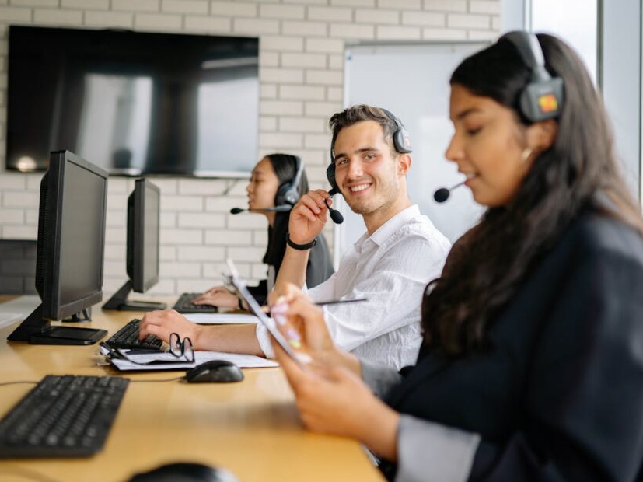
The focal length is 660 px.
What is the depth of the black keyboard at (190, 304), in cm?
251.8
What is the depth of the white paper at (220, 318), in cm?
219.3
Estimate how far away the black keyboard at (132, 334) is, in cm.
162.1
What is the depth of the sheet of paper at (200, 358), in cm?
141.6
